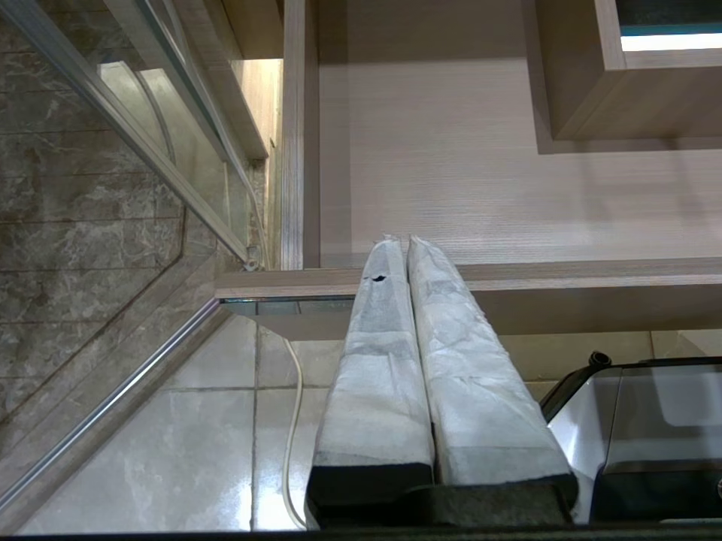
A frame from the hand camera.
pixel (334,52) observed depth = 506 mm
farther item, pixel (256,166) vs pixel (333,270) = Pixel (256,166)
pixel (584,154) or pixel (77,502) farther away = Pixel (77,502)
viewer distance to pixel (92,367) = 632 mm
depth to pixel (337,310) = 290 mm
